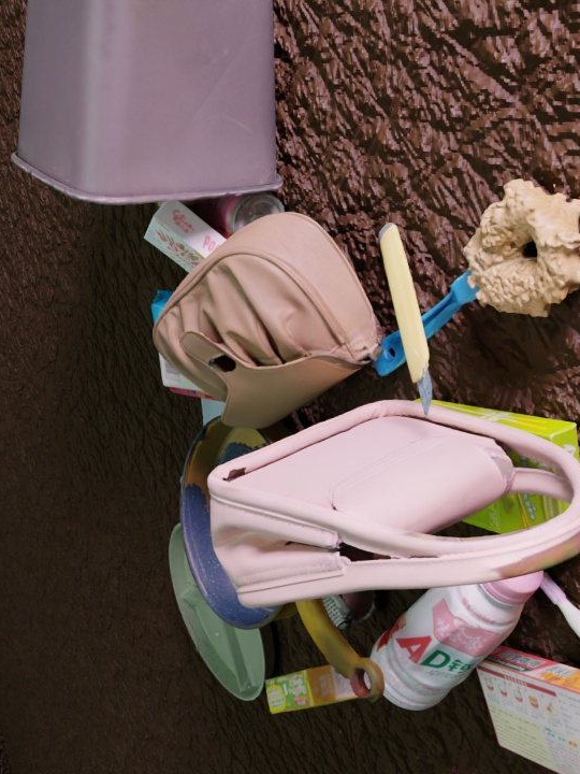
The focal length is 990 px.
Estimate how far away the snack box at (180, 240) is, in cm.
91.1
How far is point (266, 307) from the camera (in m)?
0.747
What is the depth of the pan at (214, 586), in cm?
84.4
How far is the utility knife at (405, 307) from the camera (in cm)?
69.5
